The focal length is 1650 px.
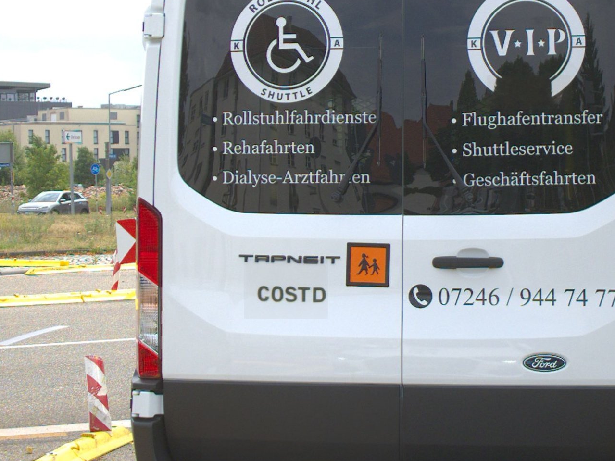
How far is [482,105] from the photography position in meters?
5.50

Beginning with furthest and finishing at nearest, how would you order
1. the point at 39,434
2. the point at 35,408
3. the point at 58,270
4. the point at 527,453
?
the point at 58,270 > the point at 35,408 > the point at 39,434 > the point at 527,453

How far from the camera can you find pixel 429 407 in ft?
17.7

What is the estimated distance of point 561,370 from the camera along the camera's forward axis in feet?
17.5

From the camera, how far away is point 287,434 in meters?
5.63

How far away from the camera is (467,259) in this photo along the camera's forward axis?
17.6ft

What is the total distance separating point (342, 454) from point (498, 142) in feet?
3.73

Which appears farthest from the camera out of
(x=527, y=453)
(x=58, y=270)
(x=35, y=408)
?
(x=58, y=270)

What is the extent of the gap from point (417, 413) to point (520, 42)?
1.25 meters

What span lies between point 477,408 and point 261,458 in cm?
78

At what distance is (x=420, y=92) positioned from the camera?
5.42 m

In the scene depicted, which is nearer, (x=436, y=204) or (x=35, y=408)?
(x=436, y=204)

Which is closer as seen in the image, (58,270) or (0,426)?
(0,426)

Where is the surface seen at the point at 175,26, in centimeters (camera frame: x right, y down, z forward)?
(-45, -69, 559)

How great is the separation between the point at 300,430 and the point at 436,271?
695 mm

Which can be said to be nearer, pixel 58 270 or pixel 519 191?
pixel 519 191

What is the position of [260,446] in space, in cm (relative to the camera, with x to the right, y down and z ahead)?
(-16, 73, 561)

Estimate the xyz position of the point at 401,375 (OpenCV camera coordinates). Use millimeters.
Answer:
(306, 470, 5390)

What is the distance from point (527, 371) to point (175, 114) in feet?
4.75

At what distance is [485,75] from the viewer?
17.7 ft

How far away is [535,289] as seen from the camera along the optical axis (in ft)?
17.6

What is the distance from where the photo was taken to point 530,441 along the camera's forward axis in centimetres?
536

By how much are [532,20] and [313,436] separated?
1.56 meters
